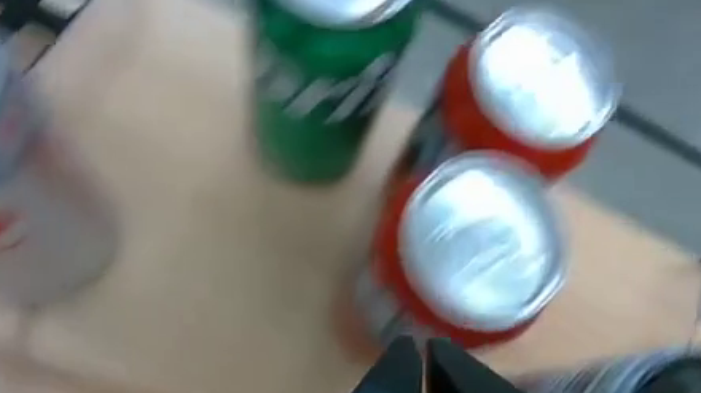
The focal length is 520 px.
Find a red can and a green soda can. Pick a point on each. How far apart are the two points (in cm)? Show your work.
Red can: pixel (531, 88), depth ≈ 18.3 cm
Green soda can: pixel (332, 35), depth ≈ 17.6 cm
Gap in the image plane ≈ 7.2 cm
Depth gap = 18.3 - 17.6 = 0.7 cm
Total distance = √(gap in the image plane² + depth gap²) = √(7.2² + 0.7²) = 7.2 cm
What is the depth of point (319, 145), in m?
0.236
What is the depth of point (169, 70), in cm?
28.2
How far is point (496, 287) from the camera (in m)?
0.159
